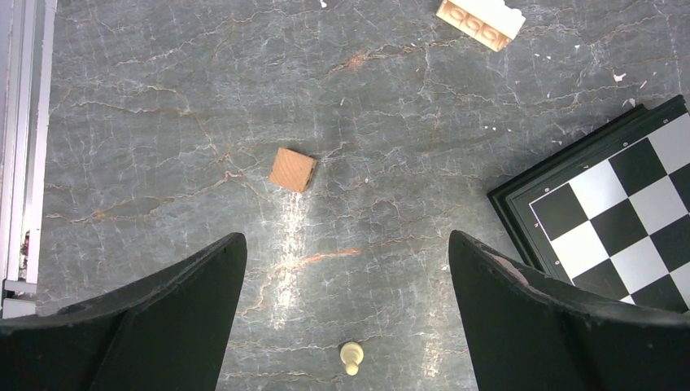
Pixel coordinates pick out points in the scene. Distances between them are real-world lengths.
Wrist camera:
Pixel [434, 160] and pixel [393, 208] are 2.2 inches apart.
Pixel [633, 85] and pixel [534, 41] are 3.8 inches apart.
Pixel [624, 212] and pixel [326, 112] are 10.1 inches apart.
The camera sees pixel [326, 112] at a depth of 12.2 inches.
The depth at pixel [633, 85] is 12.1 inches.
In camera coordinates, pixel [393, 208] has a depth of 12.5 inches.
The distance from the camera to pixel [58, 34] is 12.0 inches.
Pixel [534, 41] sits 12.0 inches from the camera.
